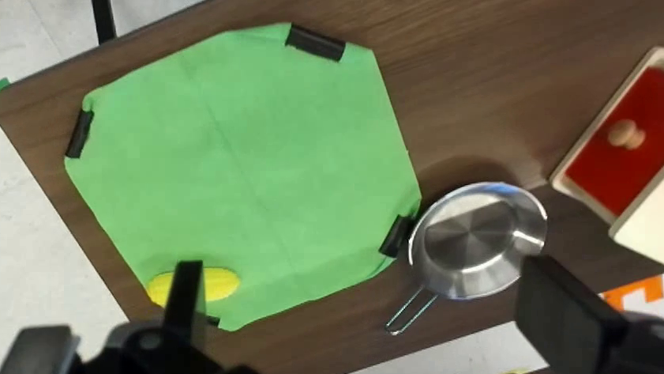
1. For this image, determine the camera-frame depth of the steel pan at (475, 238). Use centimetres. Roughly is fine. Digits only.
60
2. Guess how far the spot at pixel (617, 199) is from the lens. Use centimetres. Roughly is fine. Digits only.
50
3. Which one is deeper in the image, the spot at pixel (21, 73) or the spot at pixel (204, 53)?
spot at pixel (21, 73)
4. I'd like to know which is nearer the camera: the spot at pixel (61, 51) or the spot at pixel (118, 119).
spot at pixel (118, 119)
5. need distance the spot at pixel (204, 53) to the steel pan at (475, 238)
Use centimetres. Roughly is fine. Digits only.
32
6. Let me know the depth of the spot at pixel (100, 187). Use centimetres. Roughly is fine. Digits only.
53
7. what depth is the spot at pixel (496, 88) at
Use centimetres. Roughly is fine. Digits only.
53
